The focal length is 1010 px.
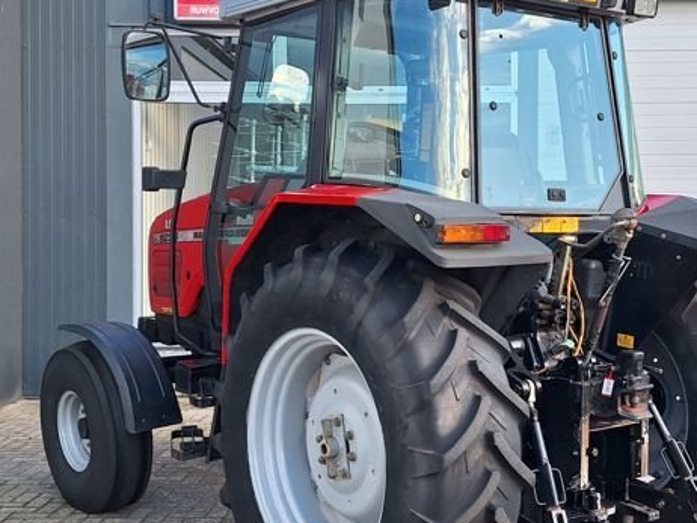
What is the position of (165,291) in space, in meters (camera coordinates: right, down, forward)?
(-1.03, 0.17, 5.77)

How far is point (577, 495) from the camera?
141 inches

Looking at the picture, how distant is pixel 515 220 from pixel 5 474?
4008mm

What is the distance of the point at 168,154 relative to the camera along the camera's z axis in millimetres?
9341

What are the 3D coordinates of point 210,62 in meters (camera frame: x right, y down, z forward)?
(-0.77, -1.12, 5.72)

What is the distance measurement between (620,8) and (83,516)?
365 cm

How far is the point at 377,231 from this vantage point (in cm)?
350

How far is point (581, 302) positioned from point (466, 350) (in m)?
0.82

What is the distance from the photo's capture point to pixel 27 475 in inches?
244

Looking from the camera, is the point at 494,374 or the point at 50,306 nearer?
the point at 494,374

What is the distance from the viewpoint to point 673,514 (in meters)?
3.86

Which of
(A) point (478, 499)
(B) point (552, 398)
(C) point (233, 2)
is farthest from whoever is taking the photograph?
(C) point (233, 2)

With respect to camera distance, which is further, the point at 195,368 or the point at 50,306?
the point at 50,306

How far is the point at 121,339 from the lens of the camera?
5.25 meters

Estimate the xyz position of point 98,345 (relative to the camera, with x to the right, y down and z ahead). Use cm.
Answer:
(-126, 43, 521)

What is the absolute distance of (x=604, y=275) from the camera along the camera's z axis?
3.76 meters

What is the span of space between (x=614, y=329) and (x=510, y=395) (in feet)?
4.01

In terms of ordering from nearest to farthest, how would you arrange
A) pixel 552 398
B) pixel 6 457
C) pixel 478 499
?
1. pixel 478 499
2. pixel 552 398
3. pixel 6 457

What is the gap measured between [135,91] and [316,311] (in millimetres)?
1714

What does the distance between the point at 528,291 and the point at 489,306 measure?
151 mm

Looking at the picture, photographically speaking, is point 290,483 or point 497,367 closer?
point 497,367

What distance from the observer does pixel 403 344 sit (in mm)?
3137

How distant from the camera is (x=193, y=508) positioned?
5427 mm
